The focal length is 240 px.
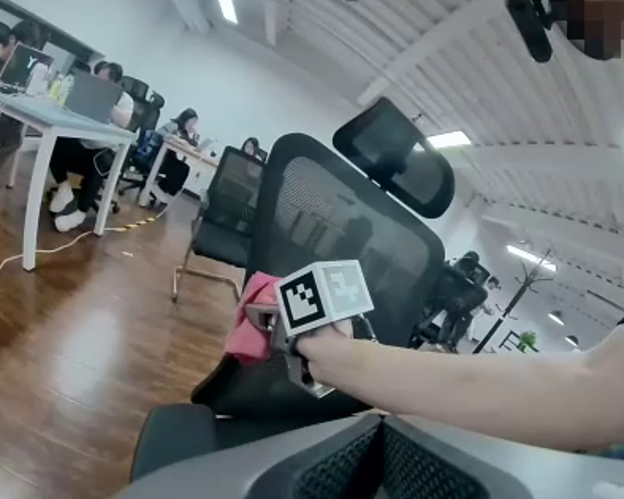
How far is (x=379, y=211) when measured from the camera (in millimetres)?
517

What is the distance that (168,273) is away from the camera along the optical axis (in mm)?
1655

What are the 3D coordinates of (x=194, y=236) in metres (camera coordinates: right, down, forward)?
(-0.628, -0.081, 1.298)

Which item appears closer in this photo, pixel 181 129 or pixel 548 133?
pixel 548 133

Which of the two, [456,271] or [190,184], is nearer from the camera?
[456,271]

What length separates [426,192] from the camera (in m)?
0.549

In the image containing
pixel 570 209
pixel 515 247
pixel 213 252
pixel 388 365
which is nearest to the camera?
pixel 388 365

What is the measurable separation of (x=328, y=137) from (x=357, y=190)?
3.628 meters

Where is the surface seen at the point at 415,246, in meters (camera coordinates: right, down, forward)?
(0.250, -0.015, 0.554)

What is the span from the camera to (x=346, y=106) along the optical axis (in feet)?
12.017

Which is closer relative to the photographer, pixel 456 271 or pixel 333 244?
pixel 333 244

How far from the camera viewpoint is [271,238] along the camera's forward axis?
41.8 centimetres

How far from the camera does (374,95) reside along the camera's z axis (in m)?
3.166

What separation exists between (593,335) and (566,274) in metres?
1.278

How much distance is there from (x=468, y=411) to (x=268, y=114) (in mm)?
4086

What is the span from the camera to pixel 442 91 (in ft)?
8.045

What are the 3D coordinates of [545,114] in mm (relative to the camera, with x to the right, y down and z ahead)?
(2034, -1446, 1518)

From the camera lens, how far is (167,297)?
1.412 m

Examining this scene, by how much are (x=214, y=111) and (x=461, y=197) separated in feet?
14.463

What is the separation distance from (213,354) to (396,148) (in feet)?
3.925

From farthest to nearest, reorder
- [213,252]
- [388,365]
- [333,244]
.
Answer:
1. [213,252]
2. [333,244]
3. [388,365]

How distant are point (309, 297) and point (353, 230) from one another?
0.868 feet

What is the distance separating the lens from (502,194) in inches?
132.20
